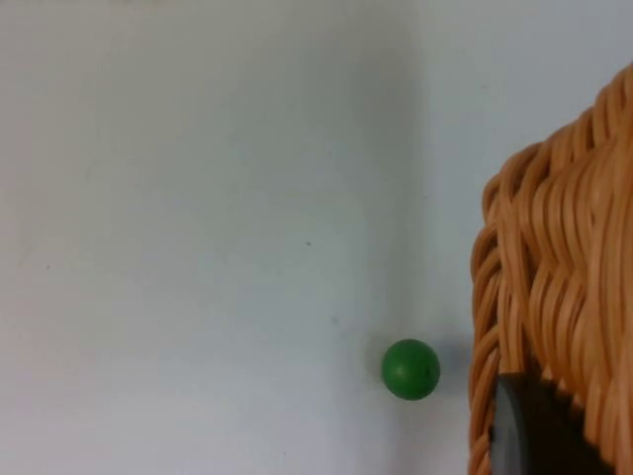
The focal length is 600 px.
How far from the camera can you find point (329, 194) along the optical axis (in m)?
0.46

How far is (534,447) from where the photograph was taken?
118 mm

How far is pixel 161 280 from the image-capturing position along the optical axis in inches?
15.68

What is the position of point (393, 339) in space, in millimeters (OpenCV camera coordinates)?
(58, 72, 479)

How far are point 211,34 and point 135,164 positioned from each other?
0.360 feet

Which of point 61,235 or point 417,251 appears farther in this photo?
point 417,251

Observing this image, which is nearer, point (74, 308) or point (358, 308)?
point (74, 308)

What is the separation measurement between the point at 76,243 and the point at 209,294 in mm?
89

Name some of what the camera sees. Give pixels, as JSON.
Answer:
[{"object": "brown basket", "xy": [554, 298]}]

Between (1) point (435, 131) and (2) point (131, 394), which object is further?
(1) point (435, 131)

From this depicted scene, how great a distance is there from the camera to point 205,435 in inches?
15.93

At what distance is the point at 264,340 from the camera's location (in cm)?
42.9

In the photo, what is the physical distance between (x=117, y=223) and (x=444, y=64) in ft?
1.01

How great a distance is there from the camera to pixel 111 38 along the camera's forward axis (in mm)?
395

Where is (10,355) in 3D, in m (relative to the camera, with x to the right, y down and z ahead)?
(-0.180, 0.062, 0.355)

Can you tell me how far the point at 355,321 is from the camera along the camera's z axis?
46.5 cm

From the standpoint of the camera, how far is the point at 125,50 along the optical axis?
398mm

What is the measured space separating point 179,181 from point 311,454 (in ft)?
0.70
